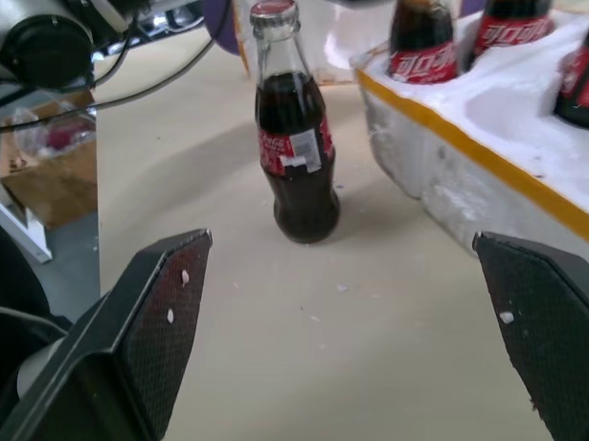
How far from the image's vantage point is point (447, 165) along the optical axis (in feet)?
0.820

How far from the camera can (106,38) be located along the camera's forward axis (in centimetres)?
29.5

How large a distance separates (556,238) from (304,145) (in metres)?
0.155

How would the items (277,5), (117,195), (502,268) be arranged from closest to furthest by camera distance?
(502,268) → (277,5) → (117,195)

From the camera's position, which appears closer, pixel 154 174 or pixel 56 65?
pixel 56 65

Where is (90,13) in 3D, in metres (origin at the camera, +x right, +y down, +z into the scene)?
(-0.153, -0.155, 0.278)

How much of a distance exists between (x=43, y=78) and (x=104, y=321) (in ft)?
0.920

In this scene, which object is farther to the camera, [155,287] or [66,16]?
[66,16]

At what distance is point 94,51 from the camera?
28.7cm

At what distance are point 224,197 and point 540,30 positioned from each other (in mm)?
296

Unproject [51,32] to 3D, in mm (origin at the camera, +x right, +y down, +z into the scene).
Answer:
(-167, -130, 254)

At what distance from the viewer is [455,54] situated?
0.933ft

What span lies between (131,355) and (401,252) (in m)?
0.264

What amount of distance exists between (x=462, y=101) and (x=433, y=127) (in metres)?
0.035

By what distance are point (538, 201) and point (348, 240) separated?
0.148 metres

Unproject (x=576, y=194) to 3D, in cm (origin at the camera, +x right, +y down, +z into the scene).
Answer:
(13.7, -1.3, 18.5)

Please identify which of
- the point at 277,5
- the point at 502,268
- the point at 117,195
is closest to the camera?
the point at 502,268

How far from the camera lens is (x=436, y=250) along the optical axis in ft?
0.965

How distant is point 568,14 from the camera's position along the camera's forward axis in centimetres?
28.4

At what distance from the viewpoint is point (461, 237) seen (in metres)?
0.274

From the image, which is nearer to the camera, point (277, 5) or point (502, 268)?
point (502, 268)

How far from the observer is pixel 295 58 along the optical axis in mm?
235

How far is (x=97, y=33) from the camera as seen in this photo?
0.941ft
